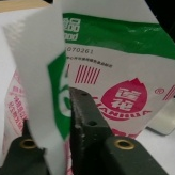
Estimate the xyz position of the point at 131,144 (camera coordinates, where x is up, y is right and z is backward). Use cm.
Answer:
(-1.7, 1.3, -7.4)

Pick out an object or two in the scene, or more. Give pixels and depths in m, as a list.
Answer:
- bag (129,72): 0.134 m

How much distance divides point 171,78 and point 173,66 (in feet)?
0.047

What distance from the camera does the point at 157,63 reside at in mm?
137

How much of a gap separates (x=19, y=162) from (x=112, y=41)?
74mm

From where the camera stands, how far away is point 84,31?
0.109 meters

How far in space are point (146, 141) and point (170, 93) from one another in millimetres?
219

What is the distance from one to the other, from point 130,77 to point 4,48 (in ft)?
1.038

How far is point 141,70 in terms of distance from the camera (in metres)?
0.142

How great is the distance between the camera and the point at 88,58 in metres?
0.119

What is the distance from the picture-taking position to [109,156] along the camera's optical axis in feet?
0.222

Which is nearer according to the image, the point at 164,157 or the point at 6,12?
the point at 164,157

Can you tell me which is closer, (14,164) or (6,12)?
(14,164)

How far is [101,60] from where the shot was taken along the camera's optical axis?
0.121 metres

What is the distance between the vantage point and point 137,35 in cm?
11.4

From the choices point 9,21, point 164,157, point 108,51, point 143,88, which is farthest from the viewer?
point 9,21

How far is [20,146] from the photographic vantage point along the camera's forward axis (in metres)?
0.069

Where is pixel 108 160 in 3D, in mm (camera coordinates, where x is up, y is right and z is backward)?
(-21, 6, -68)
